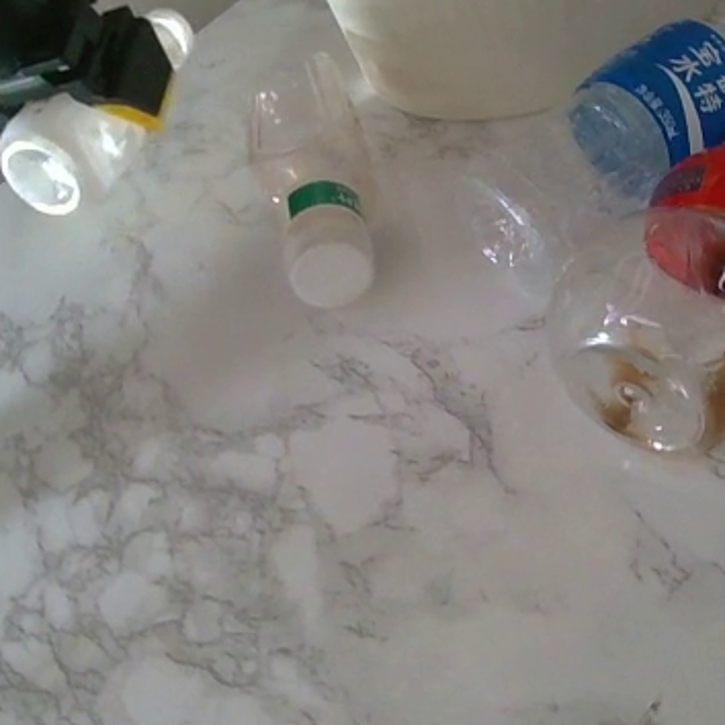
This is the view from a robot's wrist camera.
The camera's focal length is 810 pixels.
- Starting at the blue-labelled bottle near column 668, row 99 and applying the offset to the white cap near column 326, row 238 twice, on which side of the white cap near column 326, row 238 do you land, left or right?
- Left.
- Reading the picture downward from its upper edge, which comes last, the blue-labelled bottle near column 668, row 99 or the white cap near column 326, row 238?
- The white cap.
- Of the white cap near column 326, row 238 and the blue-labelled bottle near column 668, row 99, how many sit further right in the photo than the blue-labelled bottle near column 668, row 99: none or one?
- None.
